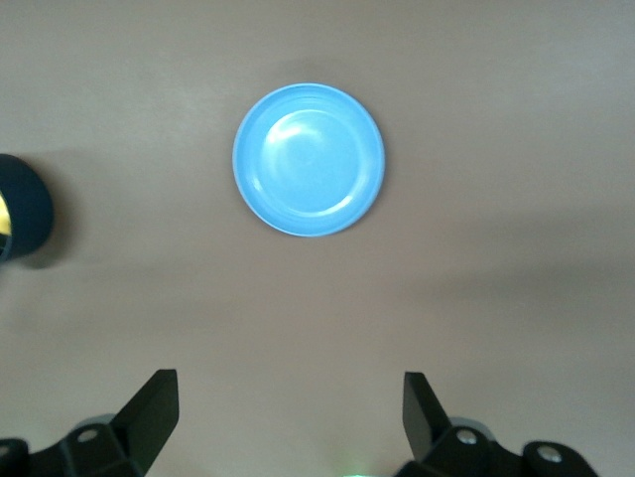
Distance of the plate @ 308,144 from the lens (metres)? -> about 0.527 m
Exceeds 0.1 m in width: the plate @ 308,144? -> yes
